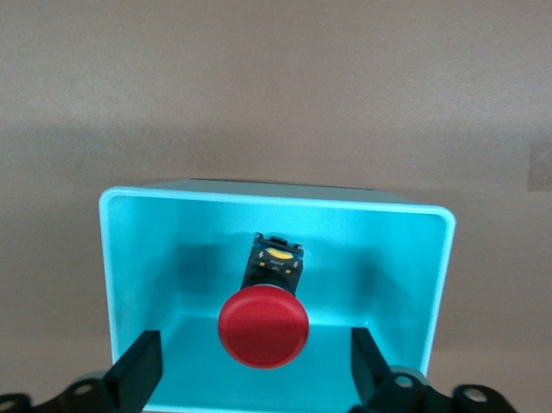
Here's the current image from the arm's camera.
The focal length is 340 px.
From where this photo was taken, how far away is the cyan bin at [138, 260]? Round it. I'd say 17 centimeters.
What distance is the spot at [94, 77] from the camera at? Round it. The spot at [94, 77] sits about 19 centimeters away.
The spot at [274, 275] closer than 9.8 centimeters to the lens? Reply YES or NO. NO
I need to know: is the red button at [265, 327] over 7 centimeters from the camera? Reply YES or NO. YES
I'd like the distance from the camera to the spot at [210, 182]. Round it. About 20 centimeters from the camera.
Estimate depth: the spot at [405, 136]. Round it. 19 centimeters, roughly.
